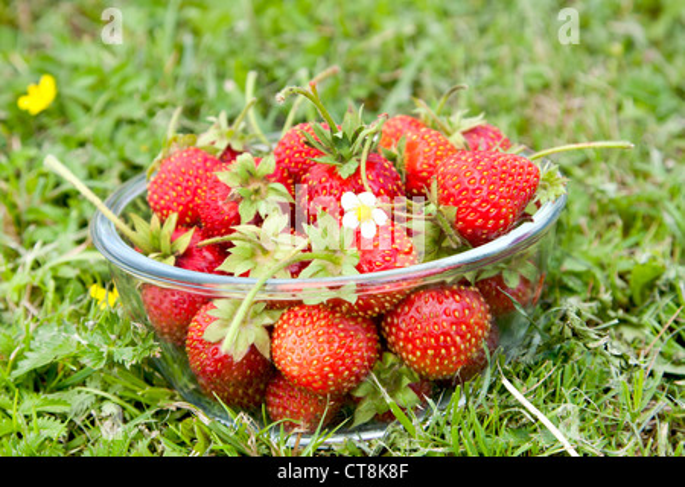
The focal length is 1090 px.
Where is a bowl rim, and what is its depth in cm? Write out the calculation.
Position in the image: (282, 286)
Opposite edges: (104, 254), (551, 227)
Size in pixels = sqrt((551 - 104)^2 + (254 - 227)^2) = 448 px
Real size: about 14.0 cm
Depth = focal length * real size / size in pixels = 1090 * 14.0 / 448 = 34.1 cm
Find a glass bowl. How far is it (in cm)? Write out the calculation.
Position in the image: (282, 288)
Opposite edges: (122, 297), (542, 279)
Size in pixels = sqrt((542 - 122)^2 + (297 - 279)^2) = 420 px
Real size: about 13.4 cm
Depth = focal length * real size / size in pixels = 1090 * 13.4 / 420 = 34.8 cm
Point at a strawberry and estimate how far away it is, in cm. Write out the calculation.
Position in the image: (343, 162)
Opposite edges: (314, 84), (341, 216)
Size in pixels = sqrt((341 - 314)^2 + (216 - 84)^2) = 135 px
Real size: about 4.3 cm
Depth = focal length * real size / size in pixels = 1090 * 4.3 / 135 = 34.7 cm
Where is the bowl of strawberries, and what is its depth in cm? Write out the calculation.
Position in the image: (332, 262)
Opposite edges: (117, 285), (551, 239)
Size in pixels = sqrt((551 - 117)^2 + (285 - 239)^2) = 436 px
Real size: about 13.8 cm
Depth = focal length * real size / size in pixels = 1090 * 13.8 / 436 = 34.5 cm
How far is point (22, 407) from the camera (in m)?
0.377
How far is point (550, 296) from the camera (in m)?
0.431
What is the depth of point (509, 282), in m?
0.354
